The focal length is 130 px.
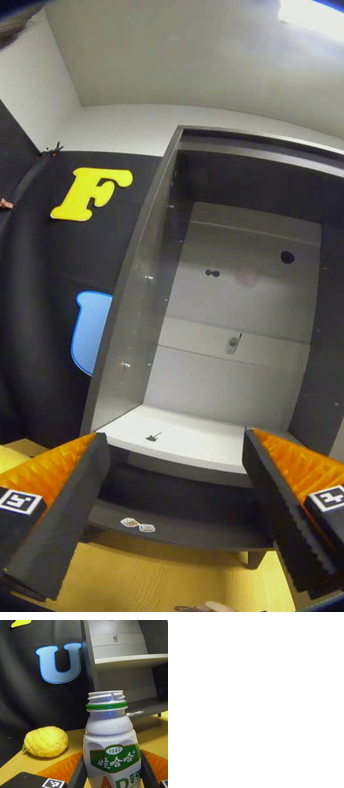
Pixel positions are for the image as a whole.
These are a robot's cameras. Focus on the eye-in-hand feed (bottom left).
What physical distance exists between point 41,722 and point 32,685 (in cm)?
28.1

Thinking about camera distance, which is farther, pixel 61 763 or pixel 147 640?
pixel 147 640

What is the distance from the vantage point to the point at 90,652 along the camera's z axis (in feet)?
1.12

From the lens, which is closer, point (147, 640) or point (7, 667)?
point (147, 640)

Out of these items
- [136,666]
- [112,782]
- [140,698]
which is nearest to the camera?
[112,782]

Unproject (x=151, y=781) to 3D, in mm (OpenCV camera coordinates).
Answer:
(48, 75, 75)

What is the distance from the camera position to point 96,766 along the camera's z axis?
107mm

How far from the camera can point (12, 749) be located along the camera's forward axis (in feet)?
2.15

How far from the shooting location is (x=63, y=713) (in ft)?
2.72

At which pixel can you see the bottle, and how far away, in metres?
(112, 753), 0.099 metres

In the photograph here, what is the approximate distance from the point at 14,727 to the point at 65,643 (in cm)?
76.8

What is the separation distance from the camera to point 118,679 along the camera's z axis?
0.65 m

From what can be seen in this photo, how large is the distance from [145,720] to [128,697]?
0.19 meters

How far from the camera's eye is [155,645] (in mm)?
515

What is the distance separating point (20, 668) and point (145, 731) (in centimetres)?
88.8

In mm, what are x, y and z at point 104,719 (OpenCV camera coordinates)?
(18, 16, 110)

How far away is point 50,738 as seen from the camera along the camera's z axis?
42.6 cm

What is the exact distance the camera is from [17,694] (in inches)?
31.45
